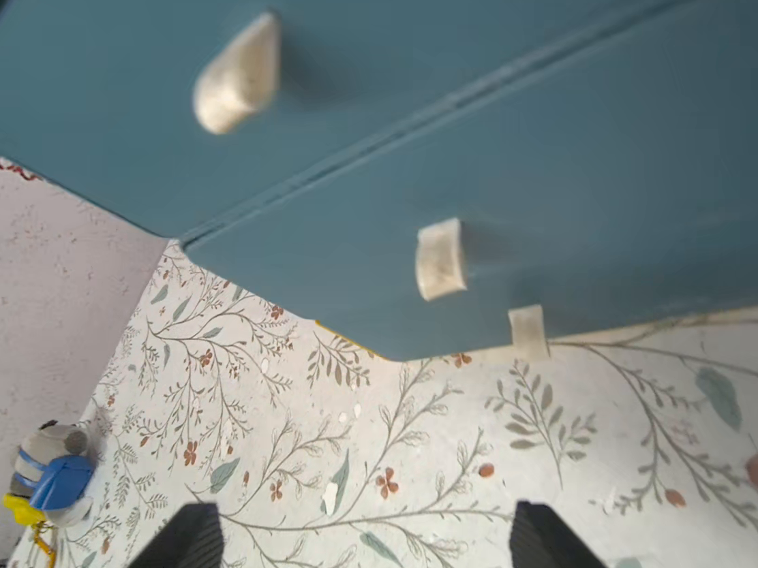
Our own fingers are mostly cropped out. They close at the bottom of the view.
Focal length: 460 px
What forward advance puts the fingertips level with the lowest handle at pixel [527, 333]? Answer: Estimated 95 mm.
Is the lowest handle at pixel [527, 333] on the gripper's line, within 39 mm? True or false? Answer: False
